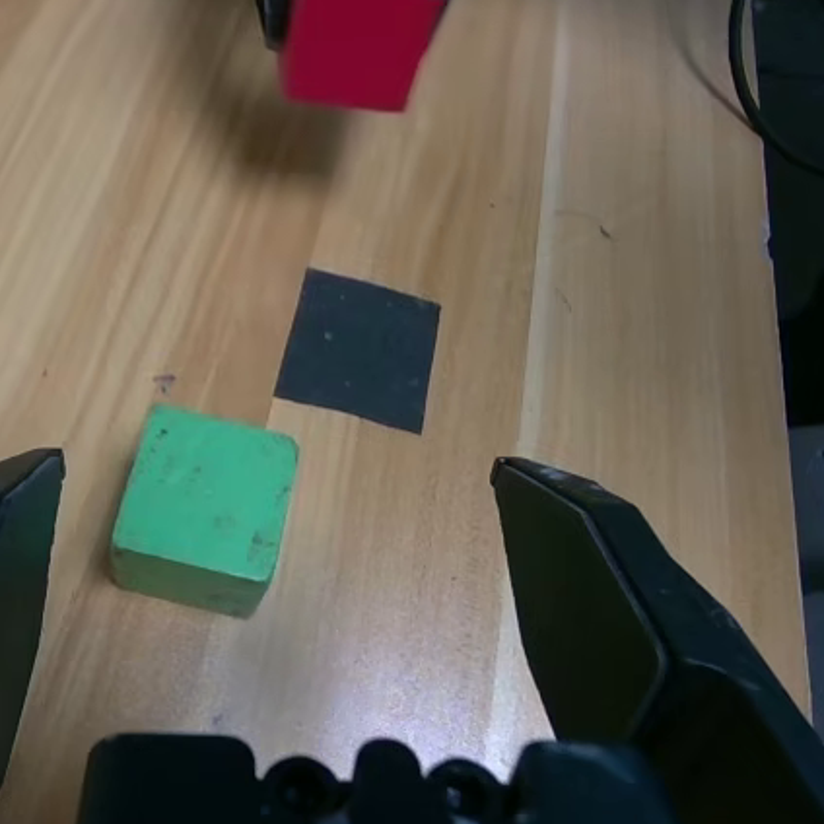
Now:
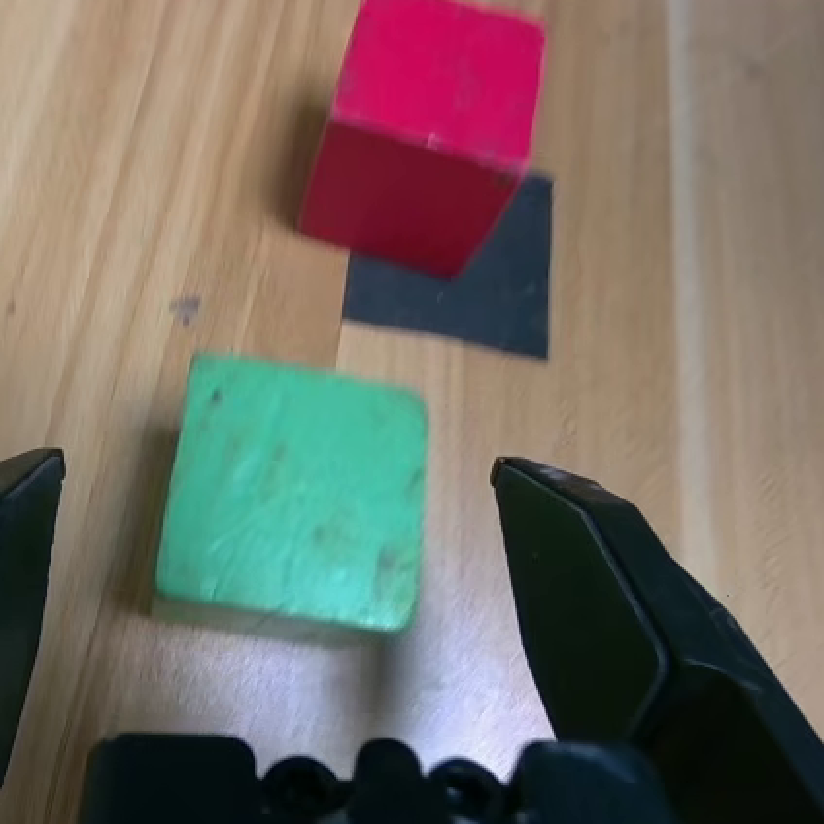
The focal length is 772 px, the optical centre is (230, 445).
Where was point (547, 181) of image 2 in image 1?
[436, 306]
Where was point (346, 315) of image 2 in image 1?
[277, 394]
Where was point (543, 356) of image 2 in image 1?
[417, 430]
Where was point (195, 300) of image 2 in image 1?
[171, 376]
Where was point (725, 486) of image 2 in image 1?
hidden
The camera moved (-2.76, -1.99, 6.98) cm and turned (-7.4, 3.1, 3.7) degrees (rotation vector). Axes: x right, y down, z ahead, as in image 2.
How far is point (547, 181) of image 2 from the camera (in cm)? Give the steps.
In image 1: (436, 306)
Lens distortion: small
Corrected for the turn = (436, 306) rotated by (7.4, -3.1, -3.7) degrees = (385, 190)
Disparity in x = 385 − 547 = -162 px
Pixels from centre = 385 − 230 = 155 px
Depth = (focal length × move right − pixels from centre × move ahead) ÷ disparity = (772 × (-2.76) − 155 × 6.98) ÷ (-162) = (-2130.72 − 1081.9) ÷ (-162) = -3212.62 ÷ (-162) = 19.8 cm
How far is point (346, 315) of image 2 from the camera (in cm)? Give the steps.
In image 1: (277, 394)
Lens distortion: small
Corrected for the turn = (277, 394) rotated by (7.4, -3.1, -3.7) degrees = (229, 291)
Disparity in x = 229 − 346 = -117 px
Pixels from centre = 229 − 230 = -1 px
Depth = (focal length × move right − pixels from centre × move ahead) ÷ disparity = (772 × (-2.76) − (-1) × 6.98) ÷ (-117) = (-2130.72 − (-6.98)) ÷ (-117) = -2123.74 ÷ (-117) = 18.2 cm
